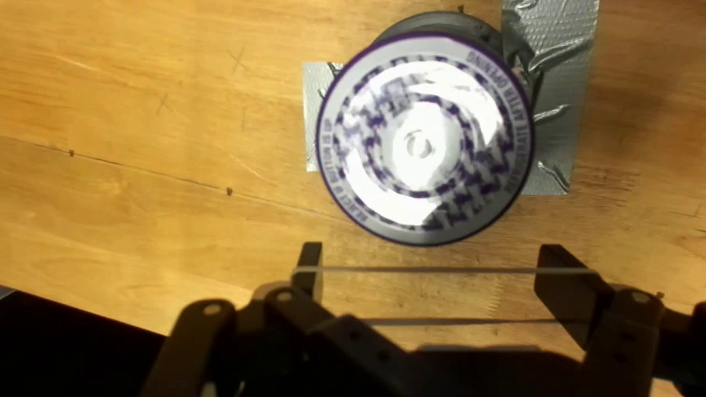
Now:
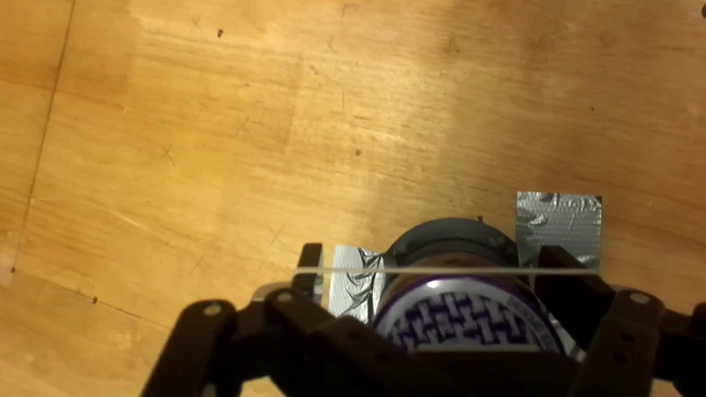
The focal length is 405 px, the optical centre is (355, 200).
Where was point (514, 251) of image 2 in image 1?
[499, 43]
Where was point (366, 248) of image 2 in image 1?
[336, 62]
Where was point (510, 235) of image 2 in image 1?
[495, 24]
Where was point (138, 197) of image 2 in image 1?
[80, 34]
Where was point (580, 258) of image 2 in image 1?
[572, 41]
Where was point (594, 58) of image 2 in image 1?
out of view
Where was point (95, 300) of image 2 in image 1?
[71, 153]
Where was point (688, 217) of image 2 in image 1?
out of view
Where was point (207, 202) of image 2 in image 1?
[155, 31]
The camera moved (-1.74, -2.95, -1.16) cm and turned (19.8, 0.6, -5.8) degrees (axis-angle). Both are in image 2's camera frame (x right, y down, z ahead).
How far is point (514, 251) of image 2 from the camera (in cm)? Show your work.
Same point in image 1: (499, 43)
Lens distortion: small
Without the rotation = (499, 43) rotated by (-19.8, -0.6, 5.8) degrees = (493, 204)
Shift in y = 204 - 251 = -47 px
Pixels from centre = 204 - 200 = 4 px
Depth = (focal length × move down - pixels from centre × move ahead) / shift = (405 × (-2.95) - 4 × (-1.16)) / (-47) = (-1194.75 - (-4.64)) / (-47) = -1190.11 / (-47) = 25.3 cm
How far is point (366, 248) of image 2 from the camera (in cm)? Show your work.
Same point in image 1: (336, 62)
Lens distortion: small
Without the rotation = (336, 62) rotated by (-19.8, -0.6, 5.8) degrees = (339, 205)
Shift in y = 205 - 248 = -43 px
Pixels from centre = 205 - 200 = 5 px
Depth = (focal length × move down - pixels from centre × move ahead) / shift = (405 × (-2.95) - 5 × (-1.16)) / (-43) = (-1194.75 - (-5.8)) / (-43) = -1188.95 / (-43) = 27.7 cm
